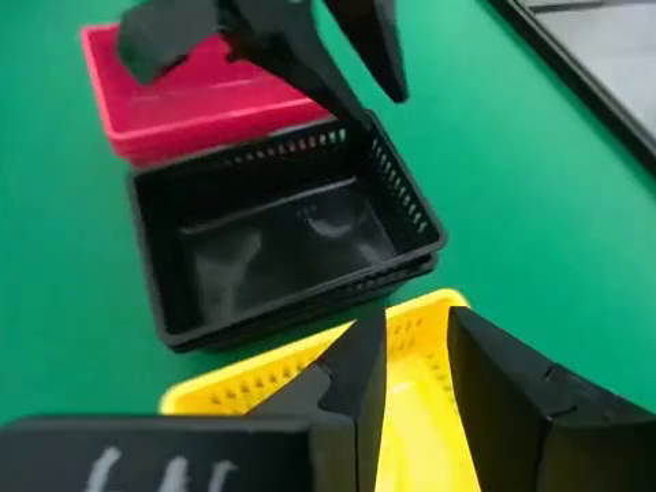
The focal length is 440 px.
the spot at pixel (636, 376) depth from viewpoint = 28.5 centimetres
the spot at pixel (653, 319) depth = 31.0 centimetres
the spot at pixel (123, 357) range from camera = 27.1 centimetres
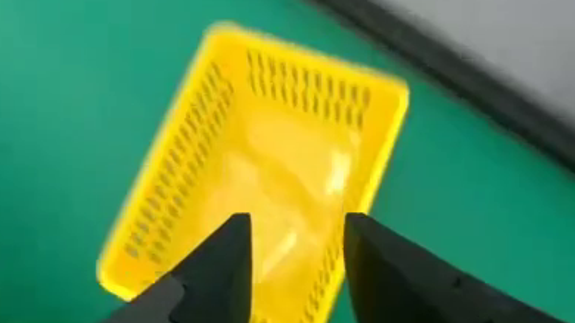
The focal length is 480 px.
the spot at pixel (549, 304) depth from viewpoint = 26.8 centimetres
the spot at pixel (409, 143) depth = 29.3 centimetres
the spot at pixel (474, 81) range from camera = 28.4 centimetres
